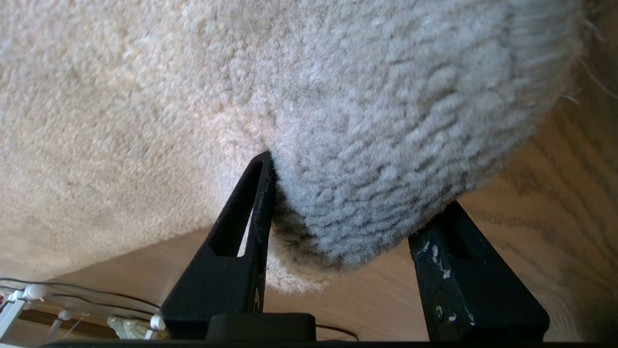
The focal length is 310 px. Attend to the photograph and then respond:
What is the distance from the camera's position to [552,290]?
32.5 centimetres
